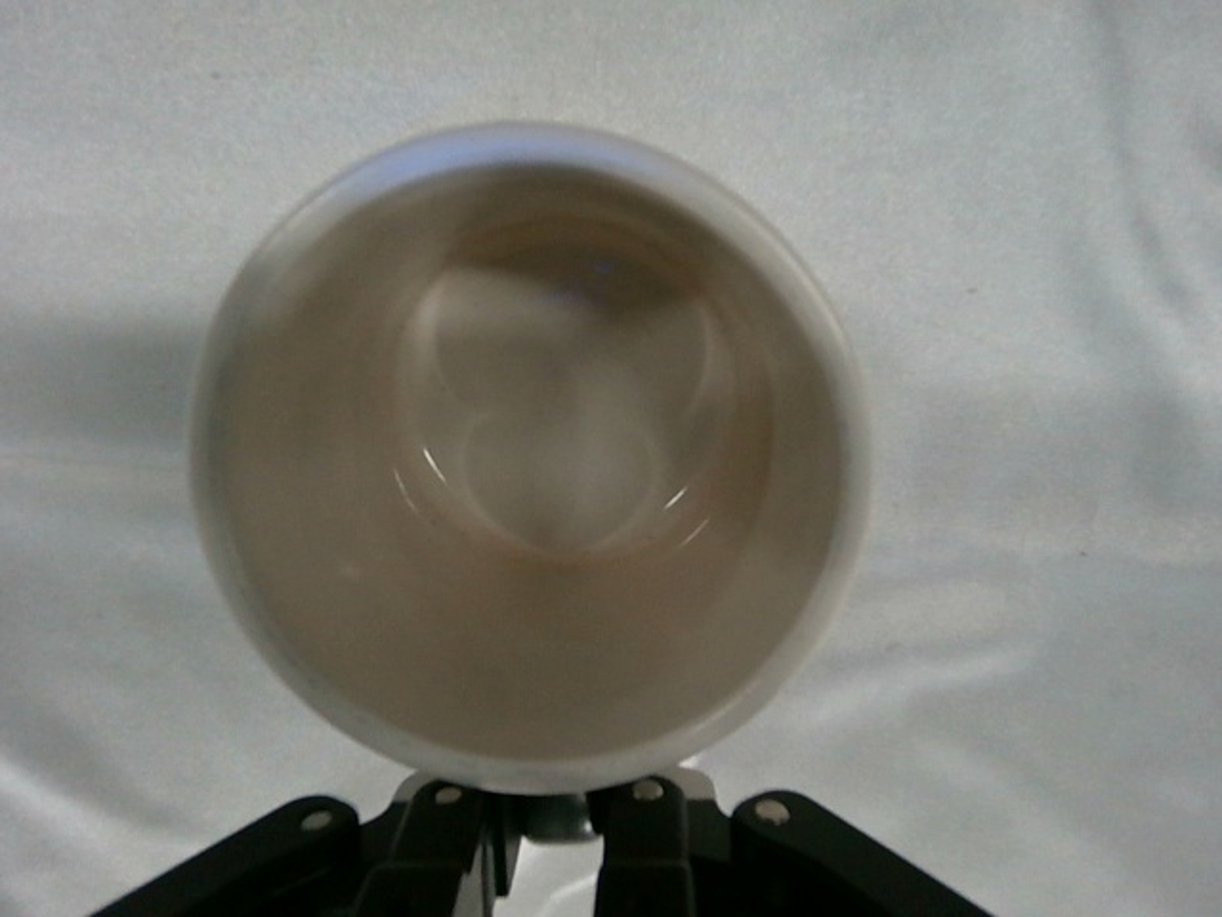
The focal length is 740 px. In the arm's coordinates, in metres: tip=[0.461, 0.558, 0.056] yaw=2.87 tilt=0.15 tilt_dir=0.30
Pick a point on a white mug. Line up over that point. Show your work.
White mug: at (527, 438)
Spot straight below the gripper: (567, 730)
Gap right in the image ≈ -0.013 m
Gap up in the image ≈ 0.061 m
Image right, in the arm's axes = (cos(yaw), sin(yaw)) = (cos(2.87), sin(2.87)) = (-0.963, 0.268)
Image up, in the arm's axes = (-sin(yaw), cos(yaw)) = (-0.268, -0.963)
Move = gap right × image right + gap up × image up = -0.013 × (-0.963, 0.268) + 0.061 × (-0.268, -0.963) = (-0.004, -0.062) m
Goal = tip + move = (0.461, 0.558) + (-0.004, -0.062) = (0.457, 0.496) m
Distance to move = √((-0.004)² + (-0.062)²) = 0.062 m
Lined up before moving (within 0.02 m)? 0.062 ≥ 0.02, so no
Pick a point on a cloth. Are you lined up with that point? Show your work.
Cloth: at (990, 176)
Spot straight below the gripper: (567, 730)
Gap right in the image ≈ 0.100 m
Gap up in the image ≈ 0.122 m
Image right, in the arm's axes = (cos(yaw), sin(yaw)) = (cos(2.87), sin(2.87)) = (-0.963, 0.268)
Image up, in the arm's axes = (-sin(yaw), cos(yaw)) = (-0.268, -0.963)
Move = gap right × image right + gap up × image up = 0.100 × (-0.963, 0.268) + 0.122 × (-0.268, -0.963) = (-0.129, -0.091) m
Goal = tip + move = (0.461, 0.558) + (-0.129, -0.091) = (0.332, 0.467) m
Distance to move = √((-0.129)² + (-0.091)²) = 0.158 m
Lined up (within 0.02 m)? 0.158 ≥ 0.02, so no
